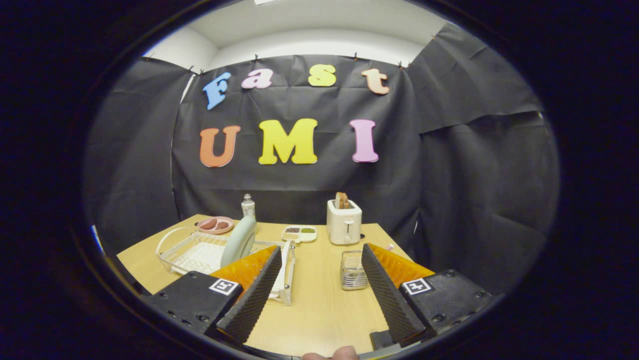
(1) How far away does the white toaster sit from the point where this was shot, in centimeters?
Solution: 59.5
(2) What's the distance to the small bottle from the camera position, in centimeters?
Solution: 64.4
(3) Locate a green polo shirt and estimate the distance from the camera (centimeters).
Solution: Not in view.
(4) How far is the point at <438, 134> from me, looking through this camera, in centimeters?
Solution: 72.7
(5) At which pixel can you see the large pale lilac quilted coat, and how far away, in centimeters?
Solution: Large pale lilac quilted coat not visible.
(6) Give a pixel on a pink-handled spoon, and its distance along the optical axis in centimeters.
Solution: No pink-handled spoon in this image.
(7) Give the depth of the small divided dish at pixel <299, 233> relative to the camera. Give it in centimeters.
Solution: 68.2
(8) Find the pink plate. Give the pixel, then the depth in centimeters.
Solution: <215, 225>, 66.6cm
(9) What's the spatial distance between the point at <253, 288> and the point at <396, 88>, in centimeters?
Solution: 127.7
